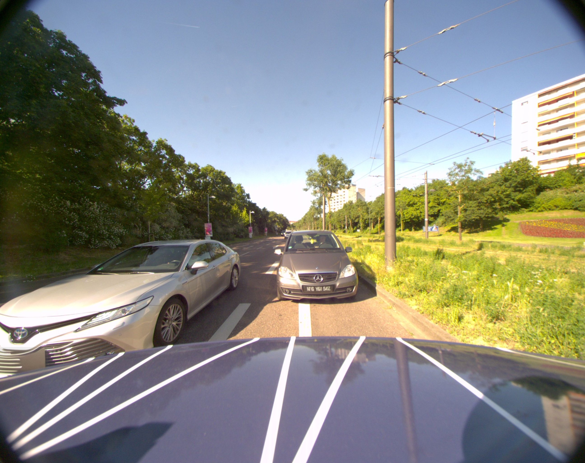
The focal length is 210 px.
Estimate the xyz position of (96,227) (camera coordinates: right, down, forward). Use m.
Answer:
(-14.10, -0.44, 14.69)

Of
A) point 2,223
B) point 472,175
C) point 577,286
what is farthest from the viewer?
point 472,175

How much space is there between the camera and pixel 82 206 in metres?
15.4

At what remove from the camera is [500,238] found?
29651 millimetres

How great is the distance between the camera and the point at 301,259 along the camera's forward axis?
15.7 feet

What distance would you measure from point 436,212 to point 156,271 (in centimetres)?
5472

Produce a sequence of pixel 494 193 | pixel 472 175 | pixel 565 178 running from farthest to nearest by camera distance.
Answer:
pixel 565 178, pixel 494 193, pixel 472 175

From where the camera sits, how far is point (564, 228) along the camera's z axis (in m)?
27.7

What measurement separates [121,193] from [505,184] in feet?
184

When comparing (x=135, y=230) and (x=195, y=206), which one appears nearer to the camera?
(x=135, y=230)

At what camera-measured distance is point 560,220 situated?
98.8 feet

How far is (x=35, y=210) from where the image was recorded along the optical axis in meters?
12.2

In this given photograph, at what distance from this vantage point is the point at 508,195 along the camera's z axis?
3523 centimetres

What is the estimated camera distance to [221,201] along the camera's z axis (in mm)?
36269

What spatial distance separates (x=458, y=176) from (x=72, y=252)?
30.7 metres

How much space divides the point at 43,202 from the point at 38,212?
1569 mm

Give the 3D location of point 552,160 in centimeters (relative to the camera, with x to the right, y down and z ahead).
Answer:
(7324, -2070, 5811)

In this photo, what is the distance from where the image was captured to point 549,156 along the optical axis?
57.6 metres

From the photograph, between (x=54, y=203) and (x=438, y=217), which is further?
(x=438, y=217)

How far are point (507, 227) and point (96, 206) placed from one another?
52.1 metres

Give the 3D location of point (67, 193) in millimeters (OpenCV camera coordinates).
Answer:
(-16415, -2898, 14932)

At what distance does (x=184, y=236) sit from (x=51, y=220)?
10.4 m

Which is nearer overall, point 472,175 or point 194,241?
point 472,175
